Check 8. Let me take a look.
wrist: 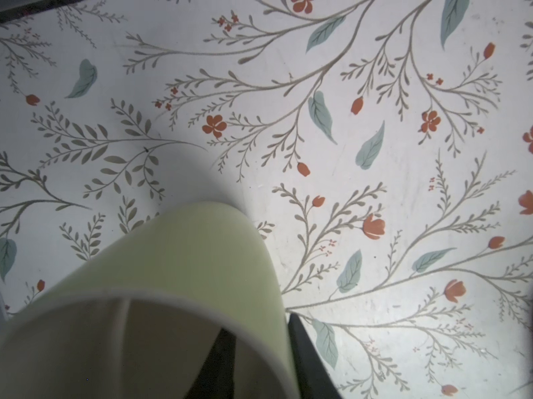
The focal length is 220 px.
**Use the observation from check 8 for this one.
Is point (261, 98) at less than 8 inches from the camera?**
Yes

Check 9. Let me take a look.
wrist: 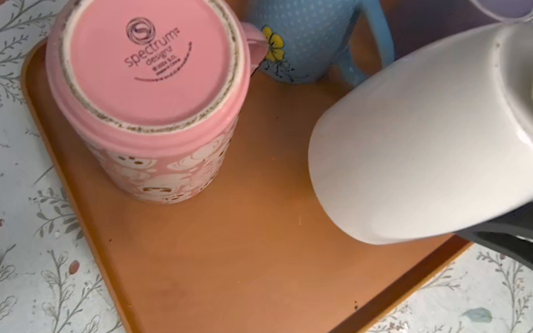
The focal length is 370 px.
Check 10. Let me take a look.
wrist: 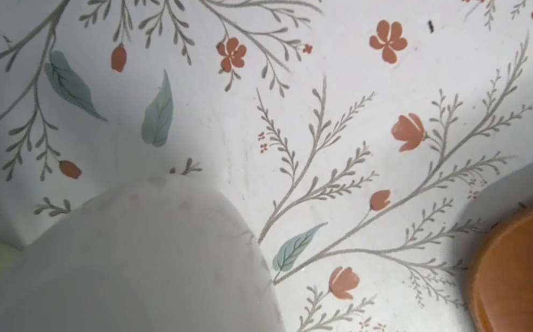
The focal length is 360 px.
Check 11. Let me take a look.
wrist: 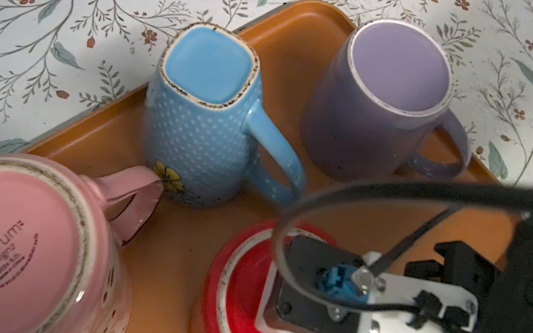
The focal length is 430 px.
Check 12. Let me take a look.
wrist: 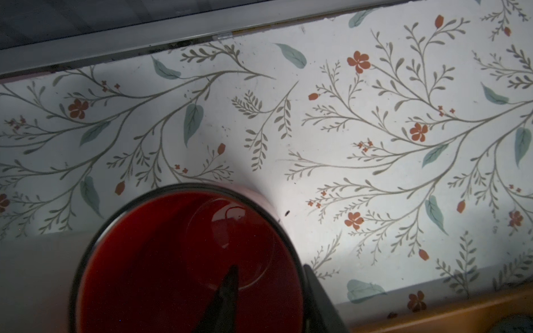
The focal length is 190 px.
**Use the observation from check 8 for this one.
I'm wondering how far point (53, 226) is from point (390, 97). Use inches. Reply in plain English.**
Estimated: 9.8 inches.

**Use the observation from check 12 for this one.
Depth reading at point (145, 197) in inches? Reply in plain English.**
The depth is 2.9 inches.

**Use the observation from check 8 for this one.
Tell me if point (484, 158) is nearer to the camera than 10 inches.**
Yes

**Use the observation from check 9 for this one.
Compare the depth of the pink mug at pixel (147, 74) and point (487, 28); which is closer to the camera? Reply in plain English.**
It's point (487, 28).

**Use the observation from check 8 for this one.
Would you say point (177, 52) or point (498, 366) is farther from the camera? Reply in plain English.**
Looks like point (498, 366).

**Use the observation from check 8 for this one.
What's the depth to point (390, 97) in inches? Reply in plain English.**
Point (390, 97) sits about 5.8 inches away.

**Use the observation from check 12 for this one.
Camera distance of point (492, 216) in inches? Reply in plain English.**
Around 6.2 inches.

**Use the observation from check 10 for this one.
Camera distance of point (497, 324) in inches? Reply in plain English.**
It's 6.8 inches away.

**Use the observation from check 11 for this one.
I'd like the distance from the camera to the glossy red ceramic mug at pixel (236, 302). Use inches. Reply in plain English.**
Around 8.5 inches.

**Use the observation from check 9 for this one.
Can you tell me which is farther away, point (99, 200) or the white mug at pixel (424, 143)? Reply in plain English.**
Looks like point (99, 200).

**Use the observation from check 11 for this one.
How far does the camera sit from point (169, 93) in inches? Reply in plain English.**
About 8.8 inches.

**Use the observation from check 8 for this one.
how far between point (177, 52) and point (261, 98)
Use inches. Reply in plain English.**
Approximately 2.4 inches.

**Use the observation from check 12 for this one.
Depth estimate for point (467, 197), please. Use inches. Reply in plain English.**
Around 6.3 inches.

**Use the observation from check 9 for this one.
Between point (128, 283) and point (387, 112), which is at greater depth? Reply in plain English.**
Point (128, 283) is more distant.

